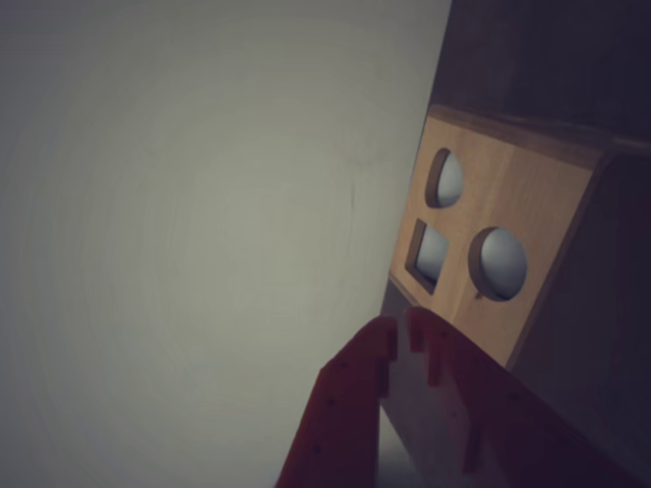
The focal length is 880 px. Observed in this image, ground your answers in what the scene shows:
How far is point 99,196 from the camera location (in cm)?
35.3

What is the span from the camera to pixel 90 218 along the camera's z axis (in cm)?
35.6

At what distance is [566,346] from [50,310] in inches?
8.36

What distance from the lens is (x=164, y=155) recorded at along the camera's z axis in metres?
0.343

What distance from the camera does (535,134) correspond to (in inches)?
11.26

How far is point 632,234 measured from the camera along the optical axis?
259 millimetres

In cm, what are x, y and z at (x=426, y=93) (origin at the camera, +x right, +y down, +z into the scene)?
(3.8, -5.0, 30.9)

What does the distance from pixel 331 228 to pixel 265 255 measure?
0.094ft

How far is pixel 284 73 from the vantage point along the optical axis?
325 mm

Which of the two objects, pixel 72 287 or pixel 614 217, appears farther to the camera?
pixel 72 287

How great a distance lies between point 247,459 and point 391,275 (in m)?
0.103

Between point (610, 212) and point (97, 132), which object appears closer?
point (610, 212)

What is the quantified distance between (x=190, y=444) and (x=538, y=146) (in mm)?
185

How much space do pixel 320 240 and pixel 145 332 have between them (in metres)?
0.085

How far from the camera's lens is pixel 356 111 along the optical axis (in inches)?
12.56

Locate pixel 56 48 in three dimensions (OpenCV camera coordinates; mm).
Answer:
(-102, -73, 345)

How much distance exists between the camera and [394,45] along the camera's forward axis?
312mm

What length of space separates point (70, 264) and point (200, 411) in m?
0.081

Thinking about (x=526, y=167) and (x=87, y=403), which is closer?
(x=526, y=167)

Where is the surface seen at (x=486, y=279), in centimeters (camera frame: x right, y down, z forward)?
(5.5, 1.5, 28.6)

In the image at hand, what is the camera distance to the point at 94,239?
35.7 centimetres
